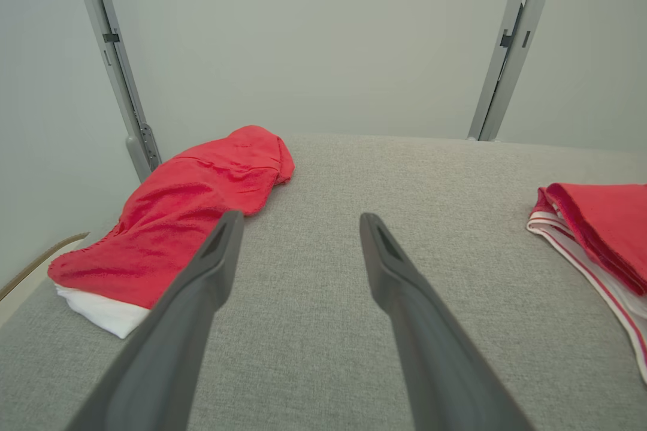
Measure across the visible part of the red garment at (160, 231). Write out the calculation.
Real size: about 24.4 cm
Opposite edges: (92, 293), (270, 133)
Size in the image = sqrt((270 - 92)^2 + (293 - 133)^2) = 239 px
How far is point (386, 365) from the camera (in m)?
0.183
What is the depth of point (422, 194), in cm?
31.7
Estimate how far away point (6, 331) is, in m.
0.224
